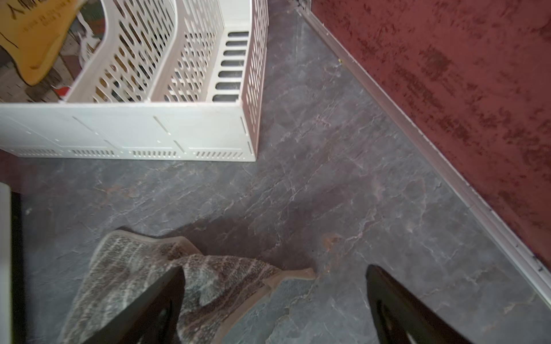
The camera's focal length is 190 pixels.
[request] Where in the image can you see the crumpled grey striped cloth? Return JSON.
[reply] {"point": [143, 268]}
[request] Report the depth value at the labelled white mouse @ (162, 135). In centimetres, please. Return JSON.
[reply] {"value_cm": null}
